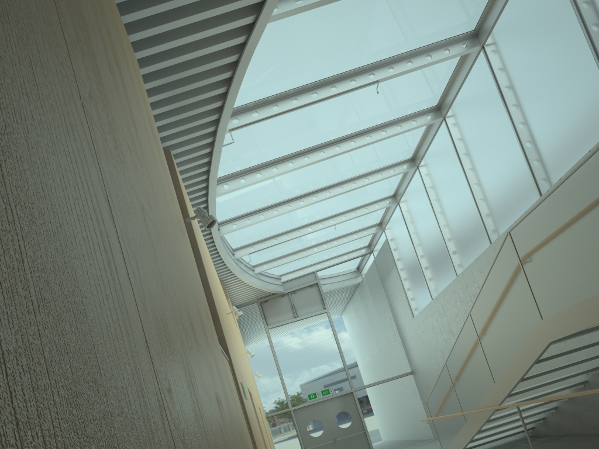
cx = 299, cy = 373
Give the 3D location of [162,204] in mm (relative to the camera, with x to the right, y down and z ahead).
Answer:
(-610, -752, 2220)

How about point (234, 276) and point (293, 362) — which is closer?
point (234, 276)

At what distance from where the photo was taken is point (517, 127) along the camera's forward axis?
712cm

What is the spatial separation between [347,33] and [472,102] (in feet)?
8.98

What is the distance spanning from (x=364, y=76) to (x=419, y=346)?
7967mm

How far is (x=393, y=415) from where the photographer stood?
49.5 ft

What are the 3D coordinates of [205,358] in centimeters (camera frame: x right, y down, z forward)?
(-39, -6, 207)

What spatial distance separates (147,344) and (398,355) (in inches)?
582

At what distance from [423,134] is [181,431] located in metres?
10.4

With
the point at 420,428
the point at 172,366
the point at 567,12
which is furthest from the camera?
the point at 420,428

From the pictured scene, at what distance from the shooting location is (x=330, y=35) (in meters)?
6.30

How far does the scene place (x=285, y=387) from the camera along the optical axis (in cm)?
1508

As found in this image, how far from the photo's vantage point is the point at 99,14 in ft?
6.31

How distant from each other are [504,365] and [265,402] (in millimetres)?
9544

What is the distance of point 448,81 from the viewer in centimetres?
835

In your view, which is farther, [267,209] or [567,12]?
[267,209]

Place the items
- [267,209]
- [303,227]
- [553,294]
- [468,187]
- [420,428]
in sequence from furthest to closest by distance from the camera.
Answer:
[420,428], [303,227], [267,209], [468,187], [553,294]

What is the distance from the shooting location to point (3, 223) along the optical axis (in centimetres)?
49

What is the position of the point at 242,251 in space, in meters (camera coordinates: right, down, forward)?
(-1.39, -2.96, 12.09)

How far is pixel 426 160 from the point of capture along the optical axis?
33.6 feet

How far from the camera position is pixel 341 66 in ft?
22.8

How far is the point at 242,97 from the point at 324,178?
357cm

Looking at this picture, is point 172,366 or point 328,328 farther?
point 328,328
